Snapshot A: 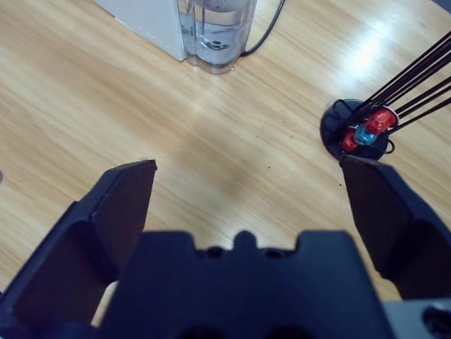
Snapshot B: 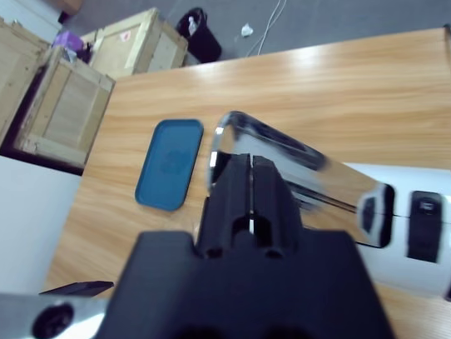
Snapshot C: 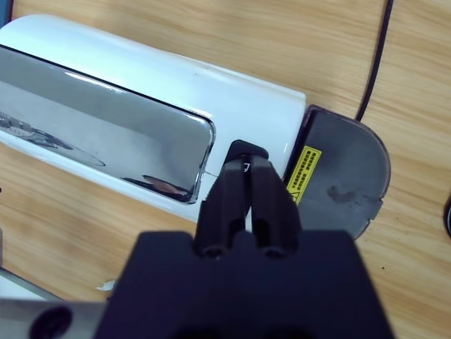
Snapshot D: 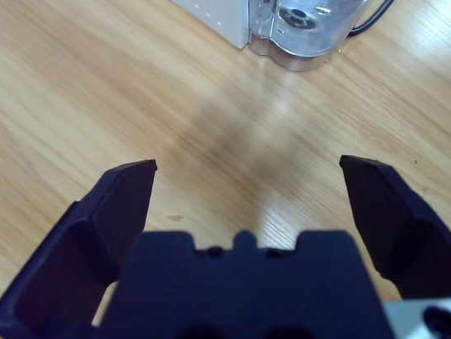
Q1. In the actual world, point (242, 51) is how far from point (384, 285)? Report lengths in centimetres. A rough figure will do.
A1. 23 cm

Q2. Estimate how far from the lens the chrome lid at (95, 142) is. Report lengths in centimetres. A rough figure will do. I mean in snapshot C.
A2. 13 cm

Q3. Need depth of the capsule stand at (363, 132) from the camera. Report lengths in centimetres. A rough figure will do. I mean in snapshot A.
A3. 31 cm

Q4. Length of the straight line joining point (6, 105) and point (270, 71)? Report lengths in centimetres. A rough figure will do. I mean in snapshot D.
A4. 24 cm

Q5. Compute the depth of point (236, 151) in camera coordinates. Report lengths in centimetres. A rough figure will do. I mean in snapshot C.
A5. 12 cm

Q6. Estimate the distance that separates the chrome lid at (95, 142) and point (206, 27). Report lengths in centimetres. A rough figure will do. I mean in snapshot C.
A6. 26 cm

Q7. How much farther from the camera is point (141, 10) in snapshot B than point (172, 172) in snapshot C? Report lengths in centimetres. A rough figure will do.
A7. 252 cm

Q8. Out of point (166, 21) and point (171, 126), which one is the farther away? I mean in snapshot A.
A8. Point (171, 126)

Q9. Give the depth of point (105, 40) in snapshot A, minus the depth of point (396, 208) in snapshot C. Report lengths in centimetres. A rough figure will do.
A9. 7 cm

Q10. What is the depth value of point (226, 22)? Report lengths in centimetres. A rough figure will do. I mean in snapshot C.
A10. 32 cm

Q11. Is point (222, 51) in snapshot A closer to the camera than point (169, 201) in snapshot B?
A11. Yes

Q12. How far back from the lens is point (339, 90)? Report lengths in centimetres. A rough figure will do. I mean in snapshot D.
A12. 21 cm

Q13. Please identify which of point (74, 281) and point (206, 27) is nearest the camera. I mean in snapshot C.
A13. Point (206, 27)

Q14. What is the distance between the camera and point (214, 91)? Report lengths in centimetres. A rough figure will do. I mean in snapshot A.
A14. 38 cm

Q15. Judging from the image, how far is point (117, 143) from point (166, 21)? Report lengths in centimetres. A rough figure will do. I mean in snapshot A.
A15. 17 cm

